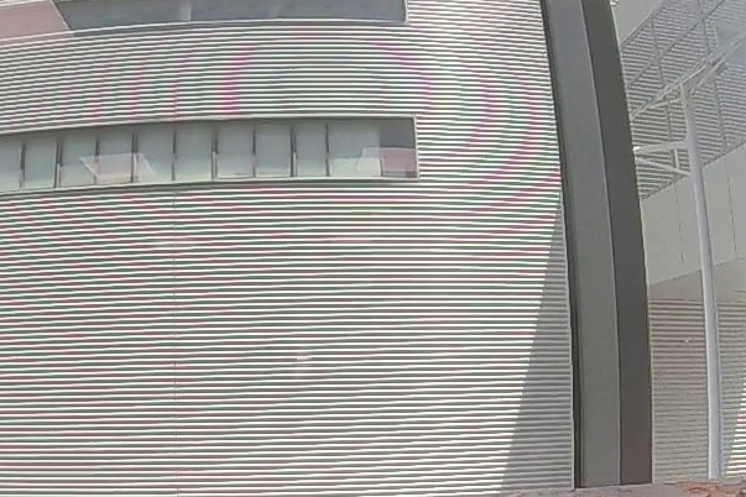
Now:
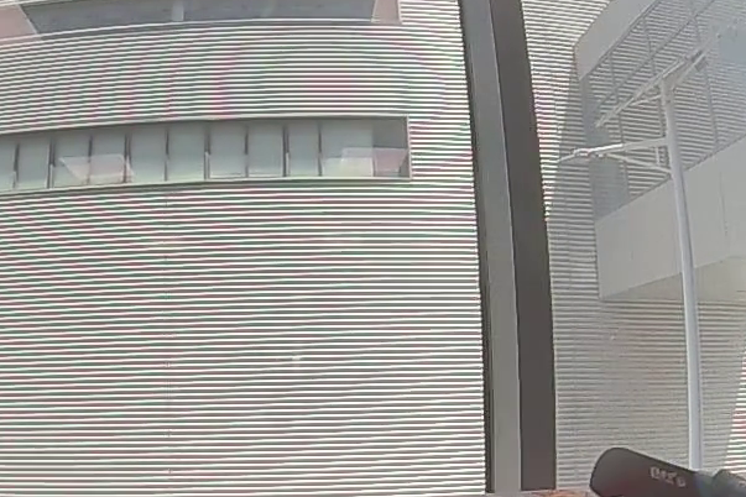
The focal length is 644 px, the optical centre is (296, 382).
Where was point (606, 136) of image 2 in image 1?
[678, 144]
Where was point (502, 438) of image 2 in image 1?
[596, 433]
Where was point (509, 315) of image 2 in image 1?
[605, 316]
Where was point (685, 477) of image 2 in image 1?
out of view
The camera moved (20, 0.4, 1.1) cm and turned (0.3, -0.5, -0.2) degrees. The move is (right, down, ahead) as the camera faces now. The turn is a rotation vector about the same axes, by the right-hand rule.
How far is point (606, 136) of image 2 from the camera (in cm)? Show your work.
Same point in image 1: (678, 144)
Lens distortion: too large to triangulate
Depth ≈ 122.4 cm
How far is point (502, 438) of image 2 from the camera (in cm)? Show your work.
Same point in image 1: (596, 433)
Lens distortion: too large to triangulate
Depth ≈ 111.0 cm
